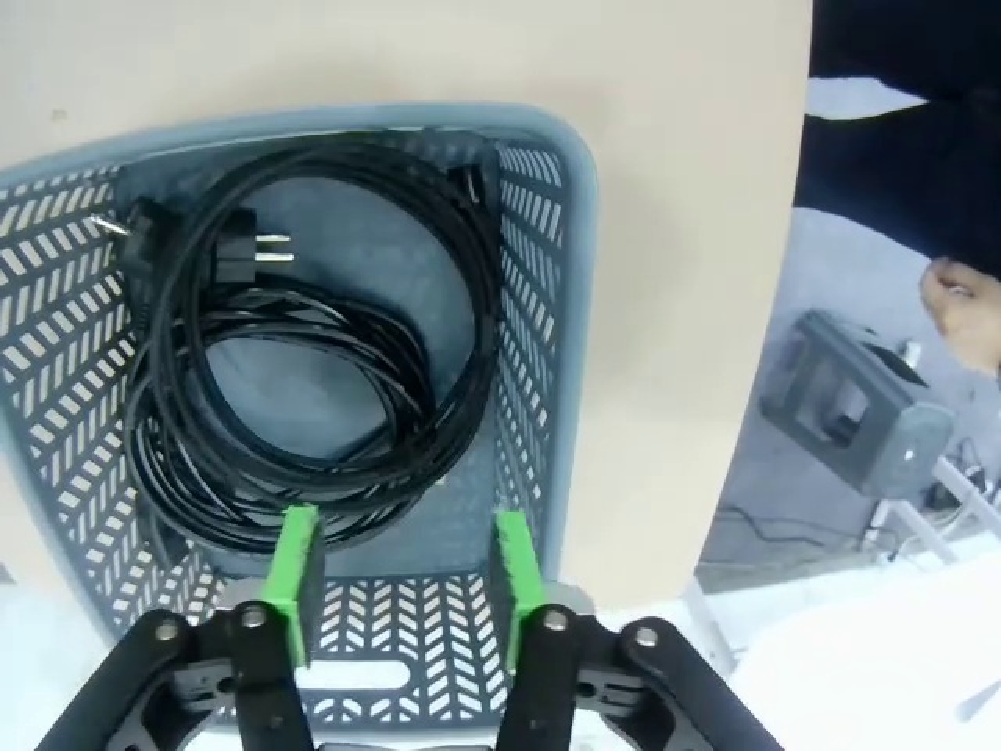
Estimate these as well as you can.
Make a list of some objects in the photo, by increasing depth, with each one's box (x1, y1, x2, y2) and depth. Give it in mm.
1. black power cable: [125, 135, 500, 554], 285 mm
2. gray plastic basket: [0, 105, 597, 731], 361 mm
3. gray plastic step stool: [759, 310, 954, 499], 1380 mm

